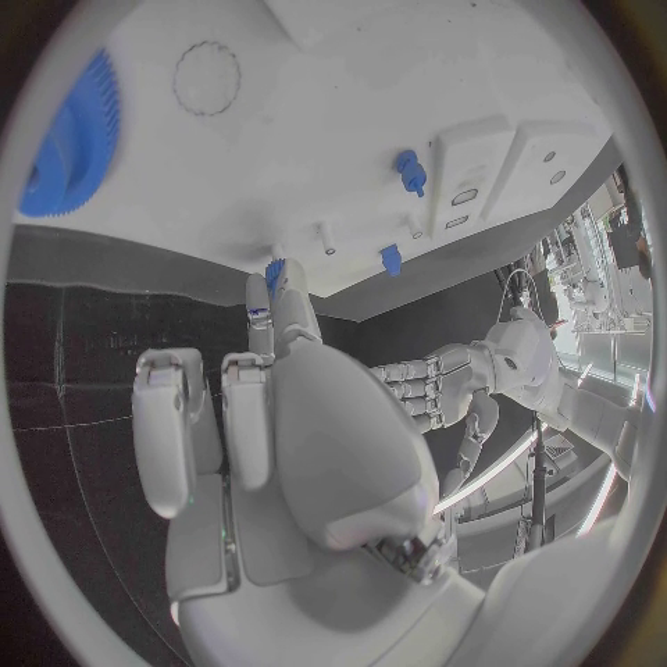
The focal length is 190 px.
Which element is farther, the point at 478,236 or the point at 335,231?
the point at 478,236

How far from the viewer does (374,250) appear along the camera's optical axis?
0.680ft

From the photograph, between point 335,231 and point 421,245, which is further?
point 421,245

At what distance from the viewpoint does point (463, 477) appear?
0.15m

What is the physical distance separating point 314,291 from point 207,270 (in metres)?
0.16

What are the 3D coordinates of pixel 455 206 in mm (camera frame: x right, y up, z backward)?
(122, 98, -139)

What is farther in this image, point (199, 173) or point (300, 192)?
point (300, 192)

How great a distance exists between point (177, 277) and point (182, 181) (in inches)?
3.79

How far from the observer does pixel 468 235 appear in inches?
8.28

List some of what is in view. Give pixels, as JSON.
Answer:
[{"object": "blue gear", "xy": [70, 132]}]

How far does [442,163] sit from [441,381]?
0.21m

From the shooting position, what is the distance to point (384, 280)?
12.75 inches

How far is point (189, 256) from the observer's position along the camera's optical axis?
0.12m

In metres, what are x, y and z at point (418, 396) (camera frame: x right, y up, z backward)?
(0.127, -0.070, -0.238)

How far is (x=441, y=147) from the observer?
84 millimetres

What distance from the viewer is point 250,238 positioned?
130 millimetres

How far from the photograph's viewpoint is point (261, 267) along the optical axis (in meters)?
0.17

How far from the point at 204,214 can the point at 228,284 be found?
0.10 metres
